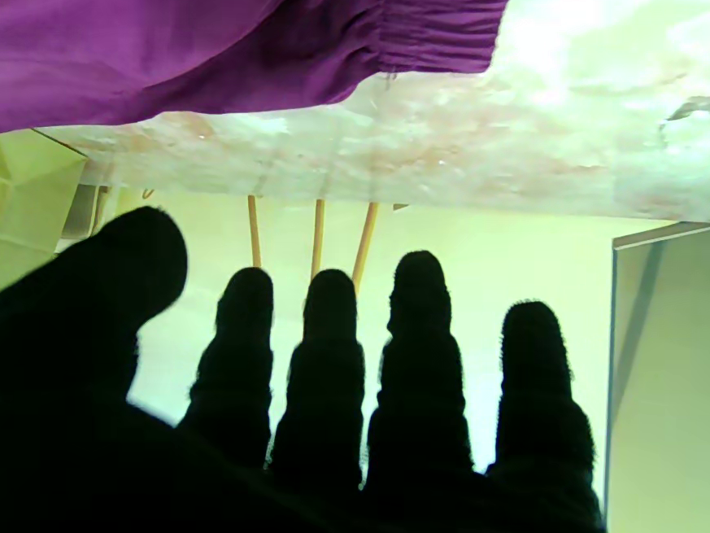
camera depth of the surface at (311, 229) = 533 mm
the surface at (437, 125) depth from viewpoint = 288 mm
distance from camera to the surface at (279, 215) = 546 mm
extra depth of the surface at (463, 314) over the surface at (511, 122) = 199 mm
